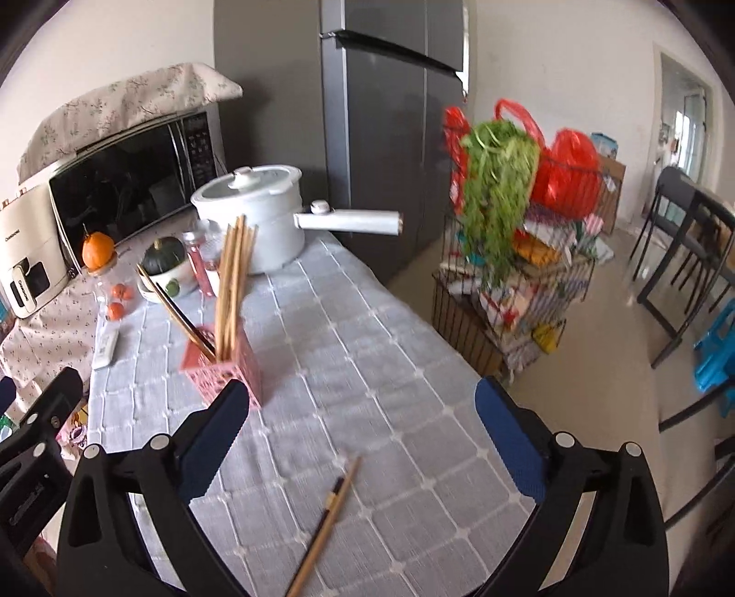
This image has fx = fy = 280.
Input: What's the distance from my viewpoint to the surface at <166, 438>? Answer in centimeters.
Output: about 6.2 cm
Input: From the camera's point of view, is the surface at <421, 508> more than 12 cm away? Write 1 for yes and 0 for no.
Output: 1
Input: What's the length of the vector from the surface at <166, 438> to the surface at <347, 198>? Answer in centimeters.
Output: about 67.8 cm
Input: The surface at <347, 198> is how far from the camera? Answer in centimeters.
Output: about 66.9 cm
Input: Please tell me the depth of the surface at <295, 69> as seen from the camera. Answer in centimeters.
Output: about 51.5 cm
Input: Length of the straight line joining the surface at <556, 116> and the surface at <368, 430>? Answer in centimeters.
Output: about 272.2 cm
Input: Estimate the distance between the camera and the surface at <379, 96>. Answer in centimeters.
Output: about 58.3 cm
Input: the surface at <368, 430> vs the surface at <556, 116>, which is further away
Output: the surface at <556, 116>
